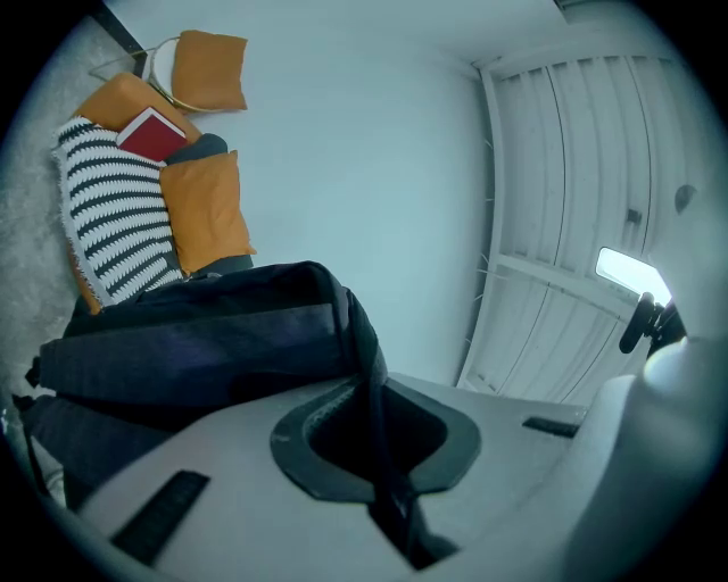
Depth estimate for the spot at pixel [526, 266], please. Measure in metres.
1.32 metres
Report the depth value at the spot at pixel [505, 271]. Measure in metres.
1.60 metres
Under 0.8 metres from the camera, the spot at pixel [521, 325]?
Nope
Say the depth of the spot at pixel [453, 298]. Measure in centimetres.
183 centimetres
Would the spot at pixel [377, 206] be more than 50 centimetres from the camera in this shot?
Yep
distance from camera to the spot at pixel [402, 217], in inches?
49 inches
